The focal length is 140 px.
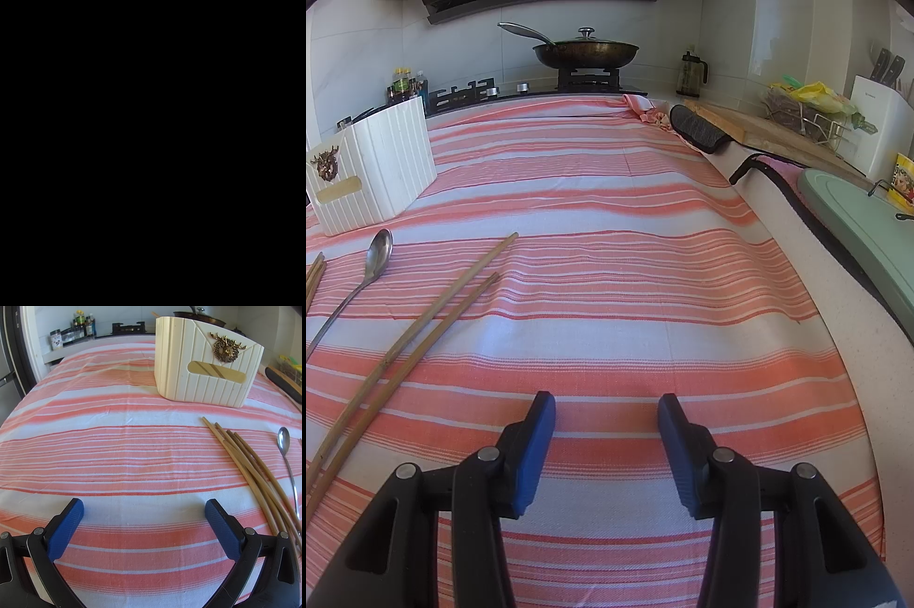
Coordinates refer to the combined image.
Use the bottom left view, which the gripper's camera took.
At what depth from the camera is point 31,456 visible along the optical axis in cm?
12.8

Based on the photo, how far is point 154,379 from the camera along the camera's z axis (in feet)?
0.784

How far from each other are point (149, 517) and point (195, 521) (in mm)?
36

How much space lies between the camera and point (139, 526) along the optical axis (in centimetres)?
9.7

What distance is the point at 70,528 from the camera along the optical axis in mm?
77

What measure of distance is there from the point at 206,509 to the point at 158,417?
0.381 ft

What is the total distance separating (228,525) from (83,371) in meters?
0.396

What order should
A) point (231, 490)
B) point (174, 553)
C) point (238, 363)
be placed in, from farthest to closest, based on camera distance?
point (238, 363), point (231, 490), point (174, 553)

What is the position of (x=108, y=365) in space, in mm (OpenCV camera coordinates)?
(-104, -228, 293)

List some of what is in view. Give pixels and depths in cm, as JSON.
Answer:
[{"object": "orange-and-white striped tablecloth", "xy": [103, 450], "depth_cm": 13.7}]

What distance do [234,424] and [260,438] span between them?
0.148 ft

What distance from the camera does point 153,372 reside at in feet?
0.867

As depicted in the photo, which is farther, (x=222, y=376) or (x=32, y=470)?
(x=222, y=376)

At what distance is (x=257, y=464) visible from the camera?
13.5 cm

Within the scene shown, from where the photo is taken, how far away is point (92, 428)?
15.5 cm

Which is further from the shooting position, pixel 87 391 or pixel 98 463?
pixel 87 391

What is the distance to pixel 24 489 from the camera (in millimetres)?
103

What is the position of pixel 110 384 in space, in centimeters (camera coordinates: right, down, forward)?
(-6.9, -12.5, 21.9)
